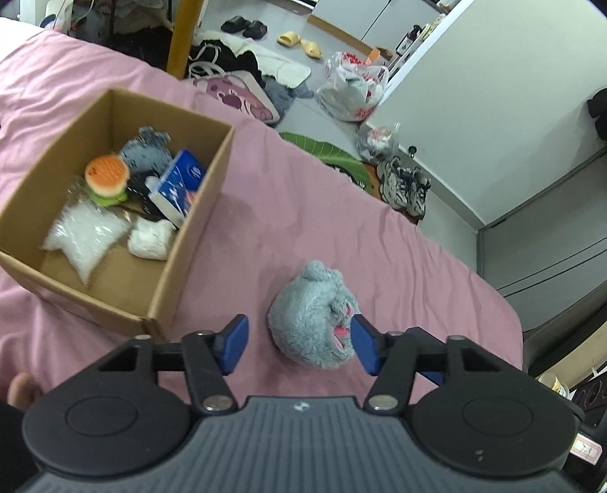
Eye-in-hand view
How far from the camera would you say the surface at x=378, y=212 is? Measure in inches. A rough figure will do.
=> About 15 inches from the camera.
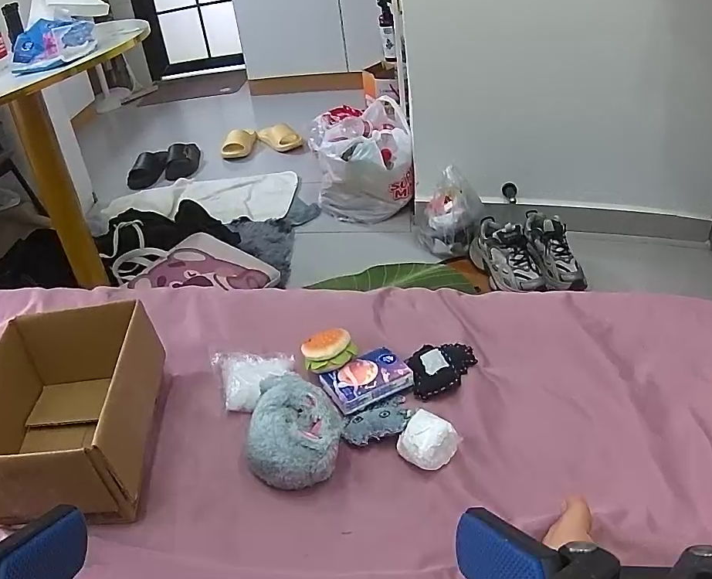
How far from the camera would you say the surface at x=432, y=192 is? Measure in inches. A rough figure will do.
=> About 58 inches from the camera.
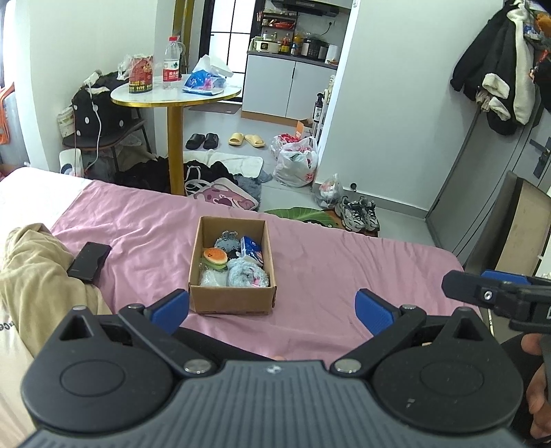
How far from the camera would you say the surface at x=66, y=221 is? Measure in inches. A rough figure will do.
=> About 21 inches from the camera.
